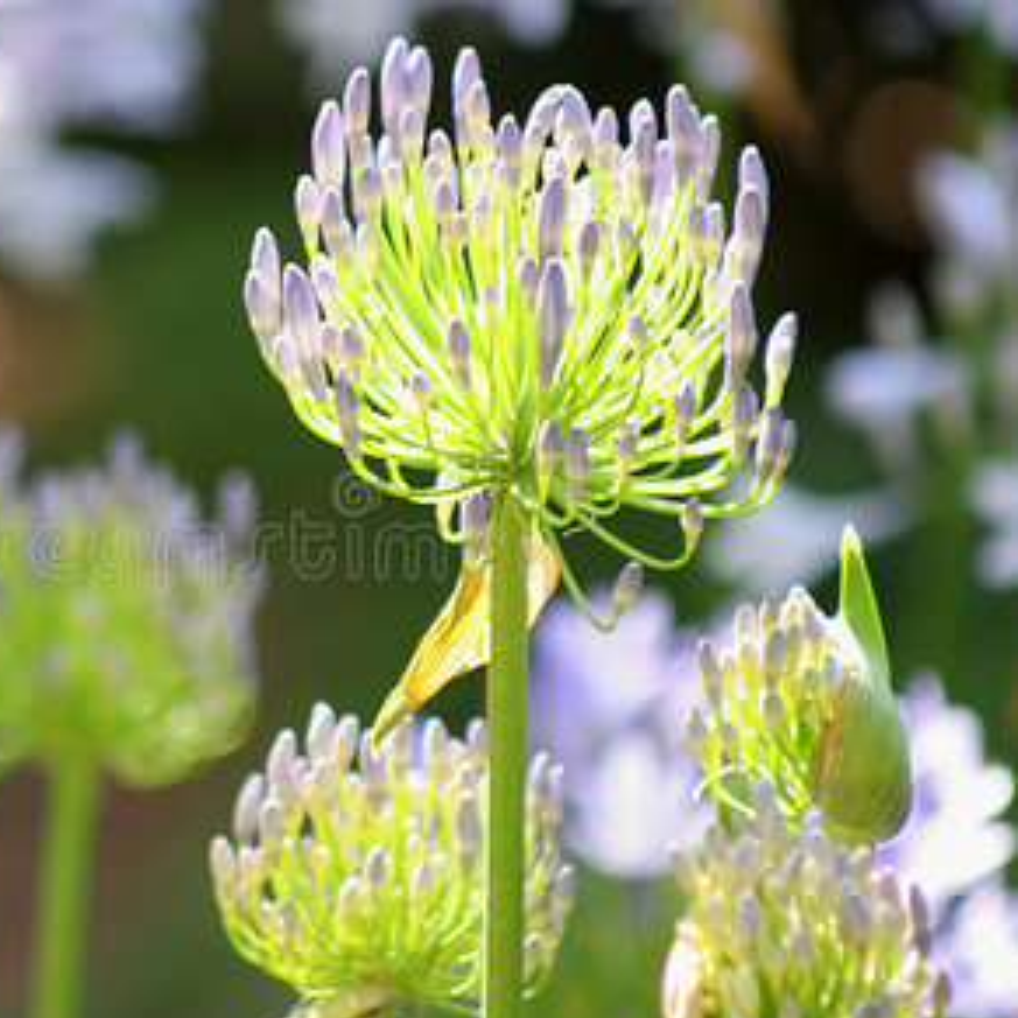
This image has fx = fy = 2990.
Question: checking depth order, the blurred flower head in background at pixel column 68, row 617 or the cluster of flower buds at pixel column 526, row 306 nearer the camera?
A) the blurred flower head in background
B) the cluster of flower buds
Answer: B

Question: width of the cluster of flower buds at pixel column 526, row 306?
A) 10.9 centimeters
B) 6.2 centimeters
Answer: A

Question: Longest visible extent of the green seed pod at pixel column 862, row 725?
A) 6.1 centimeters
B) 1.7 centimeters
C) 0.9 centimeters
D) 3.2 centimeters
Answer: A

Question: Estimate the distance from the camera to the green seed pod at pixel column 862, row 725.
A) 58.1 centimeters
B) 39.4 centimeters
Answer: A

